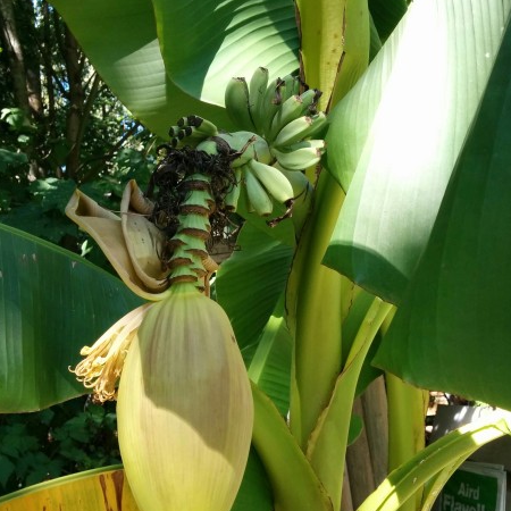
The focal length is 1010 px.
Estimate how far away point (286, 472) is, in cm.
127.6
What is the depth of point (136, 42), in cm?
149.4
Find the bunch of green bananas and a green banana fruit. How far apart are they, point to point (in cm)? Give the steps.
Bunch of green bananas: pixel (265, 137), depth ≈ 106.9 cm
Green banana fruit: pixel (258, 98), depth ≈ 109.4 cm
Gap in the image plane ≈ 4.7 cm
Depth gap = 109.4 - 106.9 = 2.5 cm
Distance = sqrt(gap in the image plane^2 + depth gap^2) = sqrt(4.7^2 + 2.5^2) = 5.3 cm
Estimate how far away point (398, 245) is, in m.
0.934
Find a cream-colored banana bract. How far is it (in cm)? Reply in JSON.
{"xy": [185, 424], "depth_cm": 81.6}
